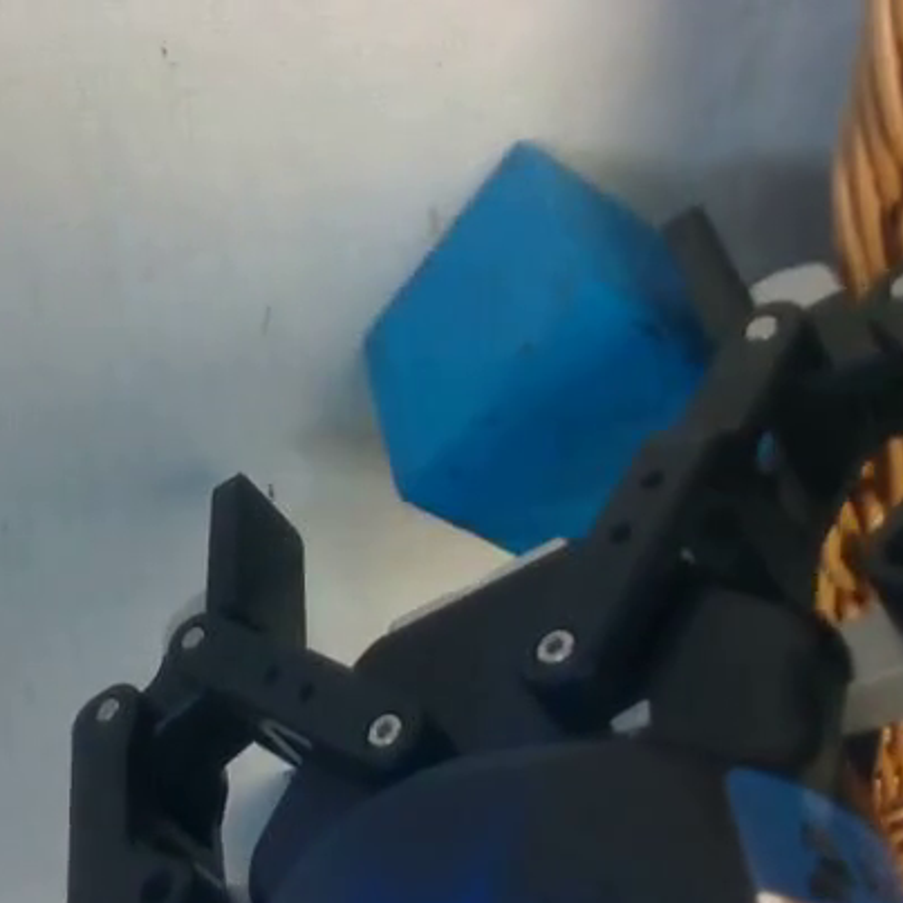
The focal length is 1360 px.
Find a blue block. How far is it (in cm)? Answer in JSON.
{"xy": [534, 370], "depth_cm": 21.4}
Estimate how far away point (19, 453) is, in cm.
28.3
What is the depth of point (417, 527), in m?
0.30
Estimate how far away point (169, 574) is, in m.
0.31
